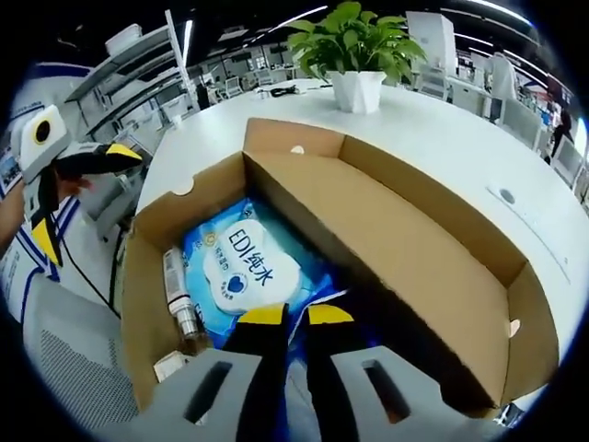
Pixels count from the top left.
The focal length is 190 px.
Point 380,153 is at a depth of 9 inches.
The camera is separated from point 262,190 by 7 inches.
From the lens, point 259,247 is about 7 inches away.
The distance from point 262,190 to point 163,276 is 6 inches.
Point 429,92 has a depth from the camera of 75 inches.
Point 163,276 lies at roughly 7 inches from the camera.
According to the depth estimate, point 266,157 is 7 inches from the camera.
